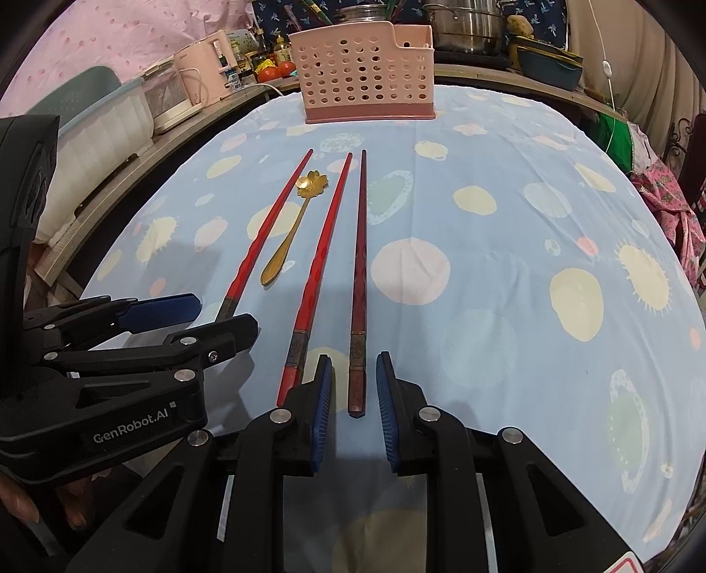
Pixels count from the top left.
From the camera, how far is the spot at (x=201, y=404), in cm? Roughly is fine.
Roughly 8 cm from the viewpoint.
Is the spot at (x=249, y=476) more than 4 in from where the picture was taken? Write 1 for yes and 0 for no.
0
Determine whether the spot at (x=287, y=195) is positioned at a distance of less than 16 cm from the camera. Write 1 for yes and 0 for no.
0
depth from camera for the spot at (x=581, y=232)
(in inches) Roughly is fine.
It's 6 in away.
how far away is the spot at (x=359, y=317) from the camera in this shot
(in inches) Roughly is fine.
Maybe 5 in.
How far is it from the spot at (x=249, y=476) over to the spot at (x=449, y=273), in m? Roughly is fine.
Looks like 0.14 m.
